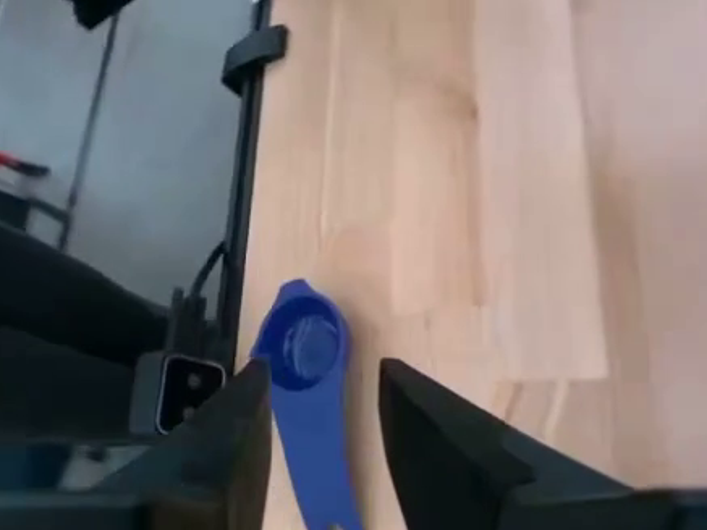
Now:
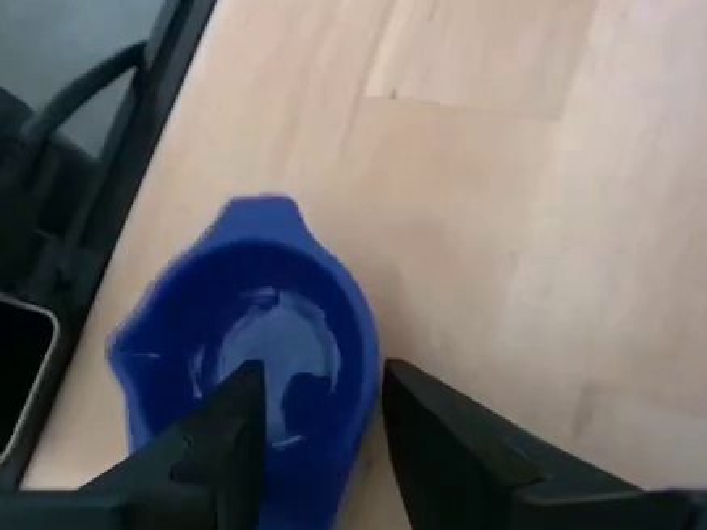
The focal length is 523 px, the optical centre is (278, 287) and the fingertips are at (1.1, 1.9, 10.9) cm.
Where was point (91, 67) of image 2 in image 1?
[205, 261]
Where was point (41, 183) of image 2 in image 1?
[201, 312]
